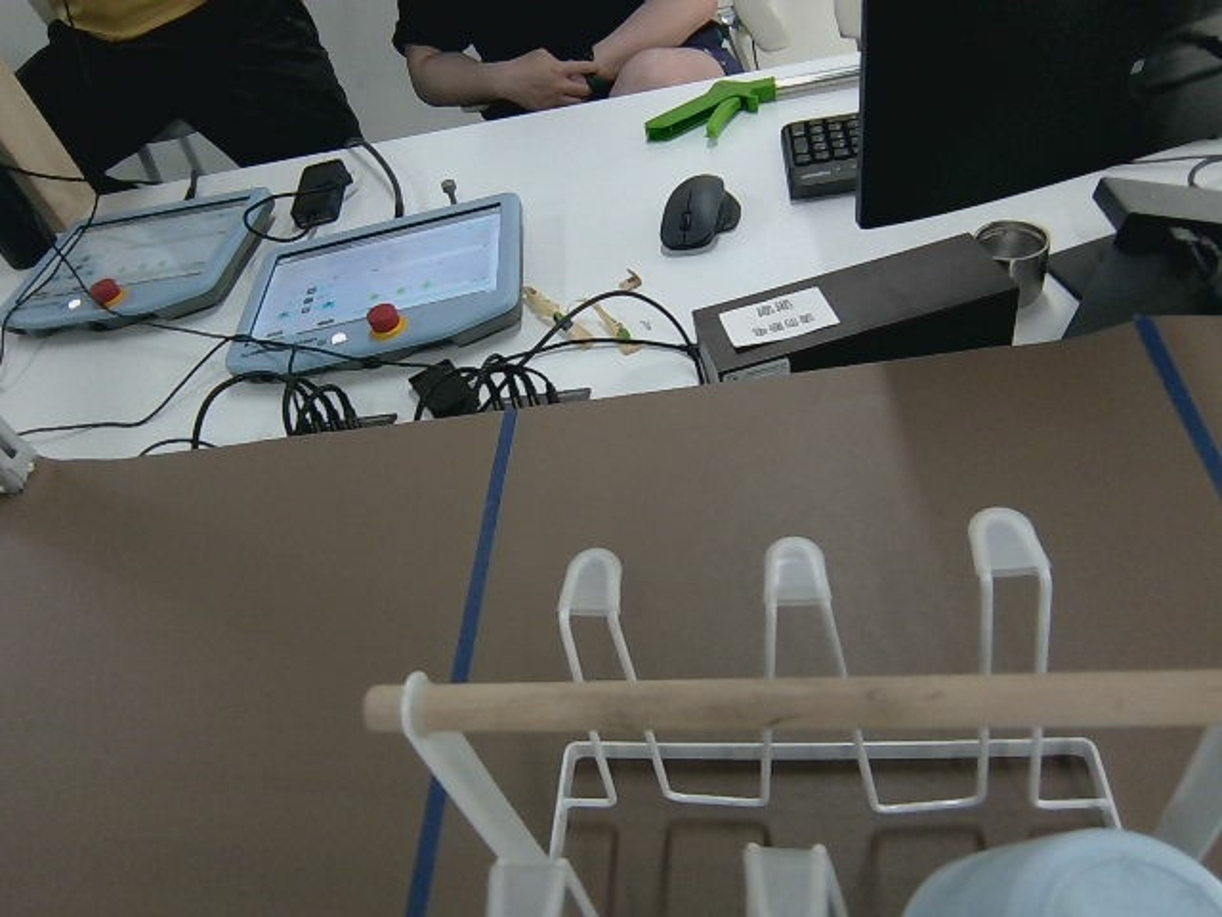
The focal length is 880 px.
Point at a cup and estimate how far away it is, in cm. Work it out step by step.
Position in the image: (1016, 243)
Opposite edges: (1001, 220), (1042, 284)
Size in pixels = √((1042 − 1001)² + (284 − 220)²) = 76 px
True size ≈ 6.3 cm
Depth = focal length × true size / size in pixels = 880 × 6.3 / 76 = 72.9 cm
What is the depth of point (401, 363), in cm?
83.0
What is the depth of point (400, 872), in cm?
40.1
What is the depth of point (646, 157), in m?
1.011
